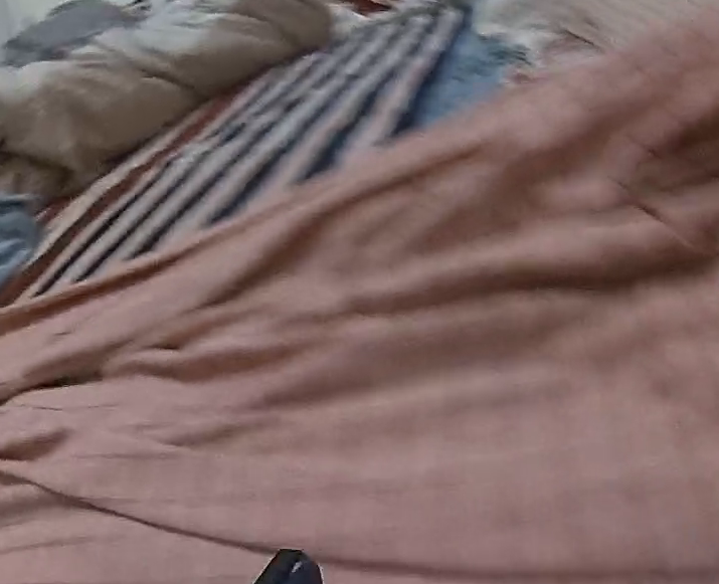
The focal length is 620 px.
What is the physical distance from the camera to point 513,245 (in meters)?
0.212

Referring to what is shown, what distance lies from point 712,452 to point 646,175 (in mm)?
100

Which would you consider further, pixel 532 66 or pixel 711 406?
pixel 532 66

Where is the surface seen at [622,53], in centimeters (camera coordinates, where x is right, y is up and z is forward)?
(11.1, 11.3, 25.0)

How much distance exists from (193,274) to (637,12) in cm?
39.3

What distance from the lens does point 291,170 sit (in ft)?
1.686

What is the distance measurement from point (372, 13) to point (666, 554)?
7.210ft

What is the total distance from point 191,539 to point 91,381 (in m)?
0.153

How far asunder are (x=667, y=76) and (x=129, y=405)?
242 millimetres

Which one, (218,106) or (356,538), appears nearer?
(356,538)

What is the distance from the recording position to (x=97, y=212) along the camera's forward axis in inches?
28.61

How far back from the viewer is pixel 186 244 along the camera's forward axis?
391 mm

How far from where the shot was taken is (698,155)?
0.585 feet

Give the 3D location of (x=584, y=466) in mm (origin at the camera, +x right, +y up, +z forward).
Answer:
(58, -46, 149)

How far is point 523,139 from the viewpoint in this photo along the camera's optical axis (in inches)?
8.96

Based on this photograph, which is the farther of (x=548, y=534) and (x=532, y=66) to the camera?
(x=532, y=66)

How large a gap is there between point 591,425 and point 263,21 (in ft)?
4.037

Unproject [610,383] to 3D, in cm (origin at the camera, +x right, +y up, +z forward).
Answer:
(7.3, -2.6, 16.9)

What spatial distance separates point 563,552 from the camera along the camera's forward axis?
5.22 inches

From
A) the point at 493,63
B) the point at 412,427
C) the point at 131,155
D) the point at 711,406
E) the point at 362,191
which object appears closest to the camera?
the point at 711,406

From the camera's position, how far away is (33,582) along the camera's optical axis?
18.9cm

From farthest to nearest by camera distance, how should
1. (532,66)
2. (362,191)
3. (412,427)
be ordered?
(532,66)
(362,191)
(412,427)

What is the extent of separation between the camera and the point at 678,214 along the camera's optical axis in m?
0.180
